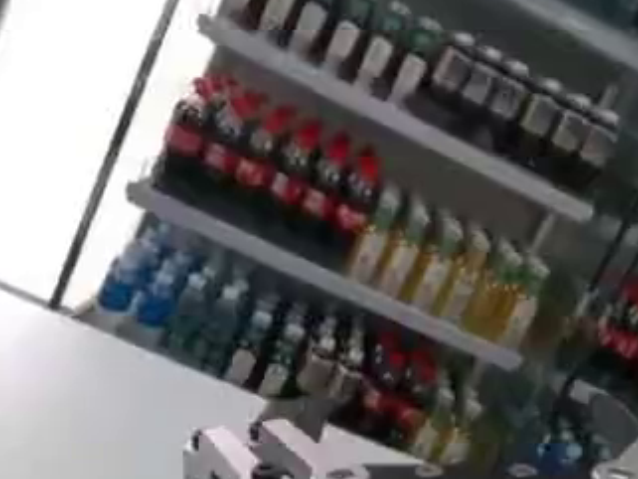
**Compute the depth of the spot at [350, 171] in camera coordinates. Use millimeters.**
The camera is 1374 mm from the spot at [350, 171].

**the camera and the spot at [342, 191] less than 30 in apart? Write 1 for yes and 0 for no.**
0

